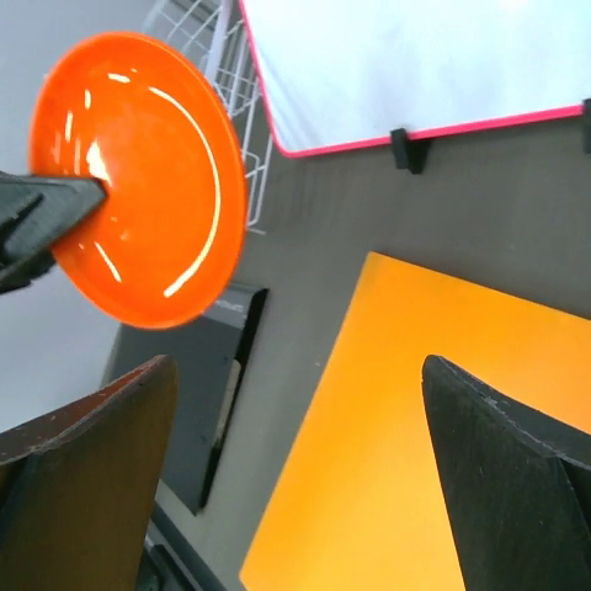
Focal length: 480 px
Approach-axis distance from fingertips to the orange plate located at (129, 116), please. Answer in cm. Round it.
16 cm
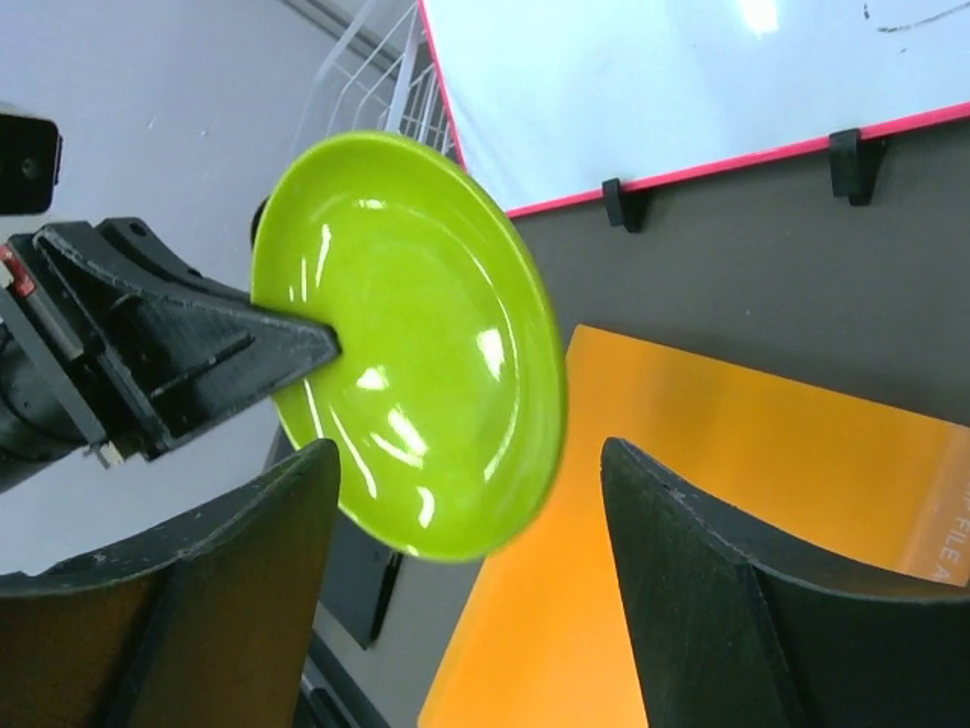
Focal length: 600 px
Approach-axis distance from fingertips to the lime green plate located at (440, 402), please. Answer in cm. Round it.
5 cm
